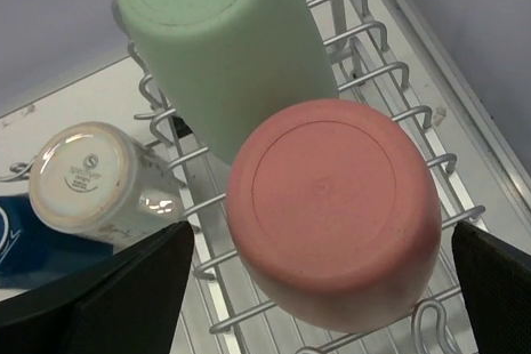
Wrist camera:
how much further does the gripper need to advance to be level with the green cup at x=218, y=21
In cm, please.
3.8cm
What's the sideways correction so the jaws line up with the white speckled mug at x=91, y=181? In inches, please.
6.7in left
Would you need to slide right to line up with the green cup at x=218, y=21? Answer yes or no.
no
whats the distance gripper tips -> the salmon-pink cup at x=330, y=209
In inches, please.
1.4in
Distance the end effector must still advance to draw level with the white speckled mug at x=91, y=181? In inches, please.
4.6in
